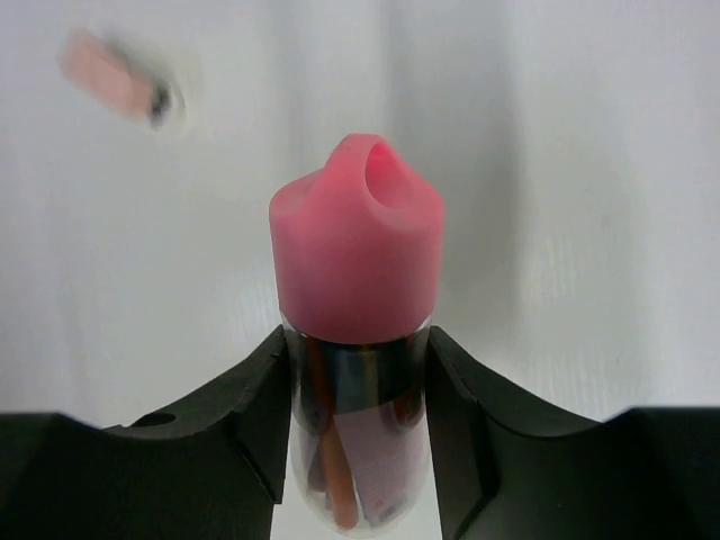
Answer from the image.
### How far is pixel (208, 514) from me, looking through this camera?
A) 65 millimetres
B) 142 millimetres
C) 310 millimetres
A

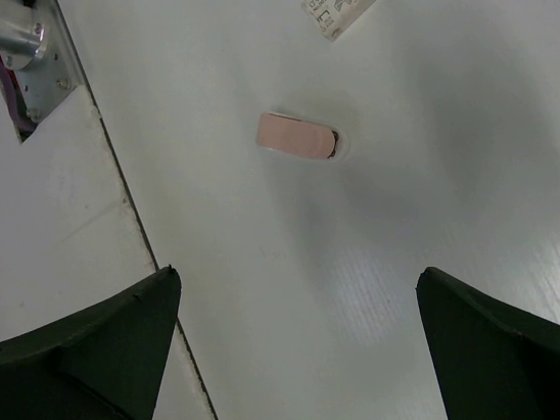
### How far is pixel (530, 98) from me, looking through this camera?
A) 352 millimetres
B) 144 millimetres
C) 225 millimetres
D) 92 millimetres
C

